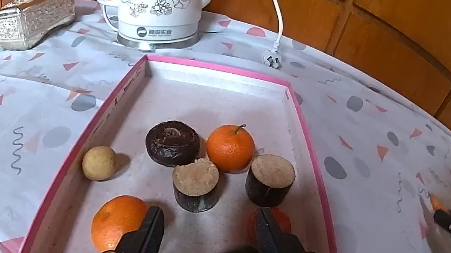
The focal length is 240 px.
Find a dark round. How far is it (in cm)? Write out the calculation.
Pixel: (173, 143)
Endpoints: (145, 143), (199, 143)
Apparent size = 199 - 145 = 54 px
Physical size ≈ 4.3 cm
Distance = focal length × physical size / apparent size = 240 × 4.3 / 54 = 19.1 cm
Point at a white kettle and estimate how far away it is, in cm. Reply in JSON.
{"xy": [160, 0], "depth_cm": 29.7}
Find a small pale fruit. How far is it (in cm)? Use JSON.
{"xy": [99, 163], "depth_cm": 15.8}
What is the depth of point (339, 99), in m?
0.338
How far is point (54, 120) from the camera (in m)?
0.213
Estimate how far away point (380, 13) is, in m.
0.336
